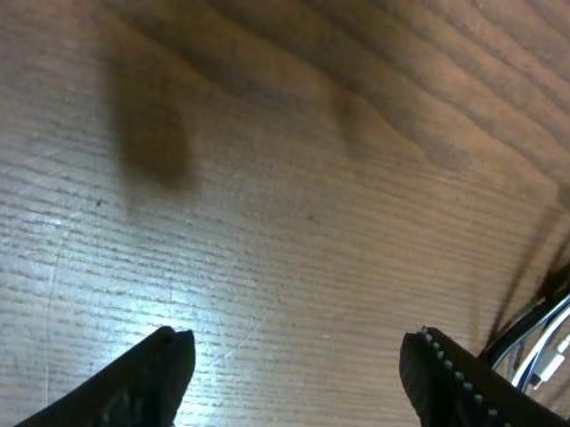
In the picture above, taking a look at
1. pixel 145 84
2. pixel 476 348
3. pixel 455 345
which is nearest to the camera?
pixel 455 345

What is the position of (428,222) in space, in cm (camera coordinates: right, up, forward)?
(6.2, -0.4, 16.3)

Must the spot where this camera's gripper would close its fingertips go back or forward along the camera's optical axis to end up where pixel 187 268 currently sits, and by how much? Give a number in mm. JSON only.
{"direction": "forward", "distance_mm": 45}

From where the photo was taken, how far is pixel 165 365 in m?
0.086

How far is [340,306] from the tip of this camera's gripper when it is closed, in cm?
7.2

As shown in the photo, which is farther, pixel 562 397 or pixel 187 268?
pixel 562 397

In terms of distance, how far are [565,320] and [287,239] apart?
17.8 centimetres

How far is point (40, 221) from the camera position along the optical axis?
12.2 cm

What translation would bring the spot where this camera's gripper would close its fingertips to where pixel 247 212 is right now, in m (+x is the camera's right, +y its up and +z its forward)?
(-0.016, 0.034, 0.045)

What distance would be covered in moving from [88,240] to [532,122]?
0.182 metres

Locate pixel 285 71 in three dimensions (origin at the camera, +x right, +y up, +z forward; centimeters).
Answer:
(0.0, 4.7, 12.9)

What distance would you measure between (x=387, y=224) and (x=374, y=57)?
65 mm

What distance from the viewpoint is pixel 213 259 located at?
0.141 metres

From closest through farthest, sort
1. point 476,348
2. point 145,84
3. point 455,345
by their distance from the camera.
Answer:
point 455,345
point 145,84
point 476,348

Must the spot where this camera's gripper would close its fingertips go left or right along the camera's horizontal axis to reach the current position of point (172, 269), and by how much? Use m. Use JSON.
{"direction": "left", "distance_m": 0.042}

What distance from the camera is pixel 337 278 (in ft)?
0.521

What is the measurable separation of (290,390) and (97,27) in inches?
6.07

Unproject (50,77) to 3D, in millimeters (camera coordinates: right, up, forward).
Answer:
(-67, 39, 112)

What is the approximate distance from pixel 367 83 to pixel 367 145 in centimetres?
2.2

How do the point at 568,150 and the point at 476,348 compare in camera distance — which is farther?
the point at 476,348

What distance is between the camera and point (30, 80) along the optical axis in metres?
0.110

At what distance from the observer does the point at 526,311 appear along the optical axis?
19.9 cm

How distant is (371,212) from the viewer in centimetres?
15.4

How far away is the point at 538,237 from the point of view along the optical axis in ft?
0.606

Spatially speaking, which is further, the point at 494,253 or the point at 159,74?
the point at 494,253

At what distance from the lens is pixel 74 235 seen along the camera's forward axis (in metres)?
0.126
